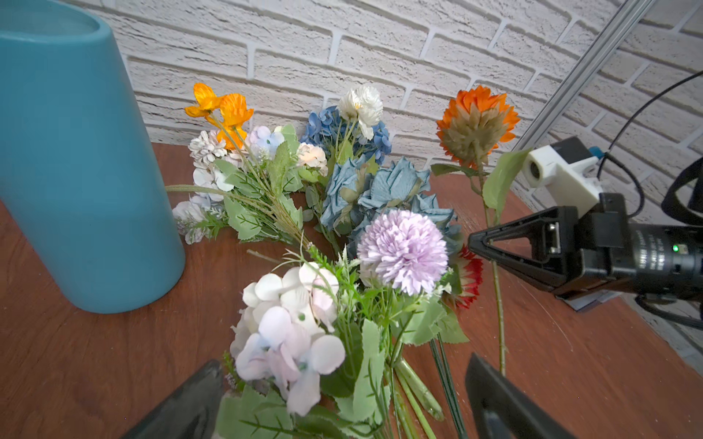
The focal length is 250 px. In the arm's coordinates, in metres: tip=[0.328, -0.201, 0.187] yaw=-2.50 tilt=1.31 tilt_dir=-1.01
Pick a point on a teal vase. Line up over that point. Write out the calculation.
Teal vase: pixel (84, 197)
Where the gripper would land: (317, 406)
Offset right in the image ≈ -0.167 m
Offset up in the image ≈ 0.096 m
Image right, in the arm's axes = (cos(yaw), sin(yaw)) = (cos(-2.50), sin(-2.50)) = (-0.801, -0.598)
Image up, in the arm's axes = (-sin(yaw), cos(yaw)) = (0.598, -0.801)
Move = offset right · image right + offset up · image up = -0.167 · (-0.801, -0.598) + 0.096 · (0.598, -0.801) = (0.191, 0.023) m
Goal = tip + move = (0.328, -0.201) + (0.191, 0.023) = (0.519, -0.178) m
Length of the move = √(0.191² + 0.023²) = 0.192 m
Lined up before moving (within 0.02 m)? 0.192 ≥ 0.02, so no
